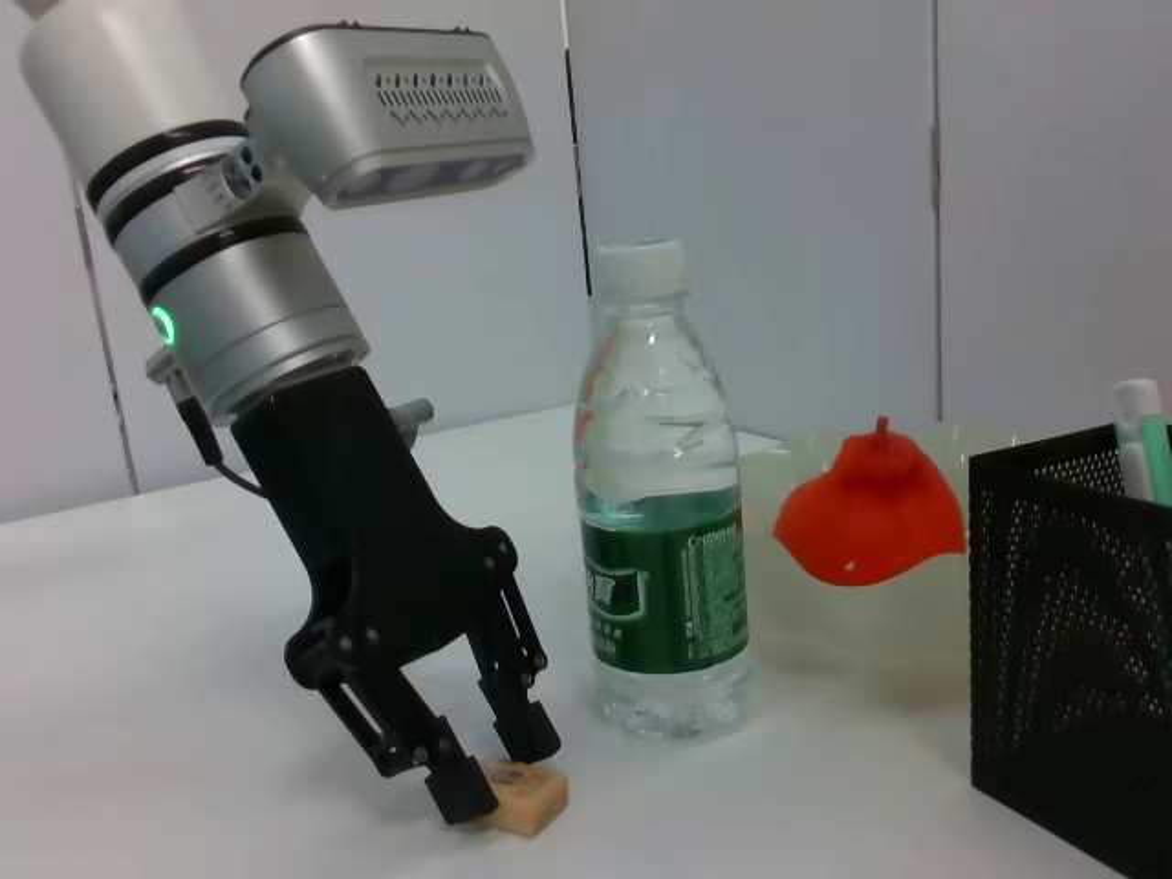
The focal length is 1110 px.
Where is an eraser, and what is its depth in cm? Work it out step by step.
Location: (524, 801)
Edge pixels: (524, 835), (527, 764)
Apparent size = sqrt((527 - 524)^2 + (835 - 764)^2) = 71 px
Real size ≈ 2.4 cm
Distance from the camera = focal length * real size / apparent size = 1110 * 2.4 / 71 = 37.5 cm
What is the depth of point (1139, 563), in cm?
28.8
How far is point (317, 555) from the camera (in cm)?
33.9
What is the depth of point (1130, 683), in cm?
29.8
